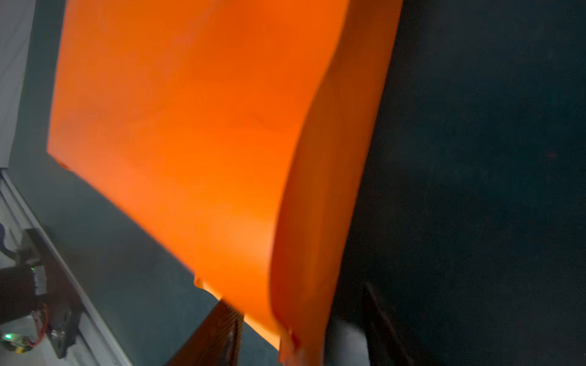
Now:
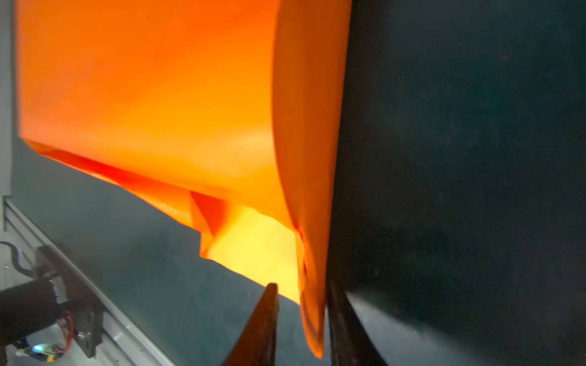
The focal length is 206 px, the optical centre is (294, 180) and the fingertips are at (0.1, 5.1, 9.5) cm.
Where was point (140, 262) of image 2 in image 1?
[128, 270]
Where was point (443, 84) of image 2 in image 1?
[481, 166]
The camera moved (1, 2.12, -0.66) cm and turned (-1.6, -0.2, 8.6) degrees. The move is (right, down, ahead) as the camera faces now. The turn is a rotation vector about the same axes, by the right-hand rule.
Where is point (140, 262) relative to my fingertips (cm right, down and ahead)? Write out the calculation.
Match in image 1: (128, 270)
Lens distortion: small
With the camera's turn undone = (128, 270) rotated by (1.6, 0.2, -8.6) degrees = (146, 286)
Parallax in y = 286 - 262 = 24 px
Pixels from centre = 286 - 180 = 106 px
Depth = (focal length · move down - pixels from centre · move ahead) / parallax = (206 · 2.12 - 106 · (-0.66)) / 24 = (436.72 - (-69.96)) / 24 = 506.68 / 24 = 21.1 cm
Right of the camera ≈ -15.9 cm
Down from the camera ≈ 7.9 cm
From the fingertips = (right, down, depth) - fingertips = (-15.9, 7.9, 21.1) - (0.1, 5.1, 9.5) = (-16.0, 2.8, 11.6) cm
Between the fingers? no
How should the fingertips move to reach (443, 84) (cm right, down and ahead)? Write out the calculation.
Match in image 1: (481, 166)
Lens distortion: small, but non-square pixels can throw off triangulation
Depth ≈ 9.4 cm
Right of the camera ≈ 6.8 cm
Down from the camera ≈ -4.1 cm
From the fingertips = (right, down, depth) - fingertips = (6.8, -4.1, 9.4) - (0.1, 5.1, 9.5) = (6.7, -9.2, -0.1) cm
Between the fingers? no
